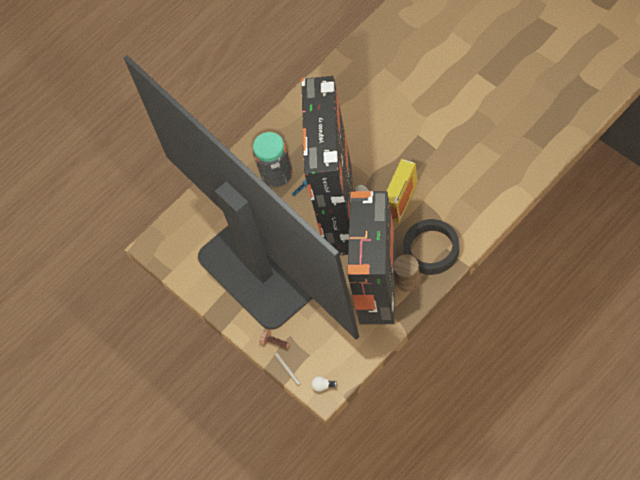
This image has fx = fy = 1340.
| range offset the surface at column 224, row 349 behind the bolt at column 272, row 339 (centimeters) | 76 |
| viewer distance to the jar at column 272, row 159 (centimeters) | 241 |
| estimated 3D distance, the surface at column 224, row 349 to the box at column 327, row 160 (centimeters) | 103 |
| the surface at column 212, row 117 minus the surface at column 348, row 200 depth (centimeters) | 106 |
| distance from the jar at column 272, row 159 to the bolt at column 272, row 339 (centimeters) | 33 |
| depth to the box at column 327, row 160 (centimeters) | 216 |
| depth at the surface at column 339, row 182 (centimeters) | 218 |
